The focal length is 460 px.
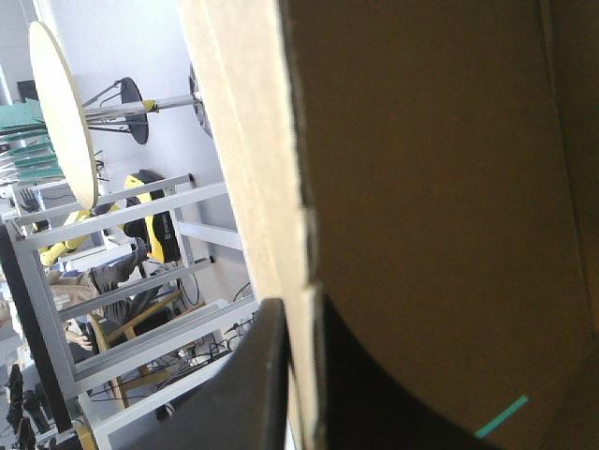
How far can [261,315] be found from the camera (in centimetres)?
10.1

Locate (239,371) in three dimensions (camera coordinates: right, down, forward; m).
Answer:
(-0.010, 0.029, 0.079)

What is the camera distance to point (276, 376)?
79mm

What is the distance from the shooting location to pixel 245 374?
7.8 centimetres

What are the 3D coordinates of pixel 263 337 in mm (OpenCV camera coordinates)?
(-6, 26, 91)

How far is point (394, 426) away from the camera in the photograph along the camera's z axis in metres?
0.063

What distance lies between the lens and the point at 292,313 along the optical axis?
101 millimetres

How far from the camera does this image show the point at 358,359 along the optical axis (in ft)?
0.273

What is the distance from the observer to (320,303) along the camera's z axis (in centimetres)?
10.7

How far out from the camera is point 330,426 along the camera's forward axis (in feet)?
0.207

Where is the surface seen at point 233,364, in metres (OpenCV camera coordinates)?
(-0.011, 0.029, 0.082)

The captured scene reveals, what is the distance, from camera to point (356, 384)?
75 millimetres
